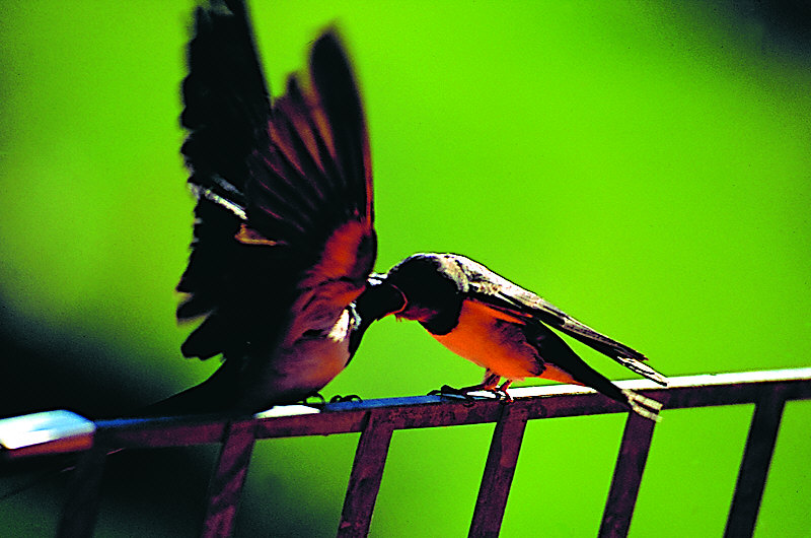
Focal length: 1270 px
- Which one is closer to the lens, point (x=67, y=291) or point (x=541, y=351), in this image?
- point (x=541, y=351)
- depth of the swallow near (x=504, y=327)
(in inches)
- around 22.7 in
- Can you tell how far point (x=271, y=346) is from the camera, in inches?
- around 20.7 in
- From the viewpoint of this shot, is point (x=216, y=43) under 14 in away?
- no
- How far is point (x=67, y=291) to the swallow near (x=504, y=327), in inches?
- around 12.2 in
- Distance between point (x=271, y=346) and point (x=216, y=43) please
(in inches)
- around 5.0 in
